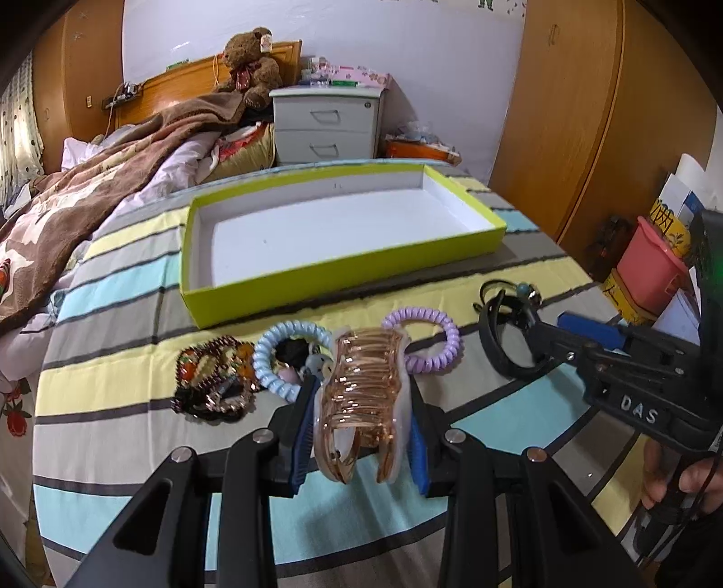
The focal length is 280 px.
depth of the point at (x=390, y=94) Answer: 103.3 cm
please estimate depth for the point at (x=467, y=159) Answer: 123.7 cm
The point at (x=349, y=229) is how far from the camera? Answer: 25.1 cm
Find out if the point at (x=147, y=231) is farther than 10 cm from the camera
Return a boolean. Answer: true
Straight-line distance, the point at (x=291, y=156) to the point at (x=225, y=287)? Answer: 99.3 cm
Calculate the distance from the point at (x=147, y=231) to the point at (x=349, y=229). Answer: 23.7 cm
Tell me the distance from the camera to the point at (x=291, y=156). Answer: 93.5 cm
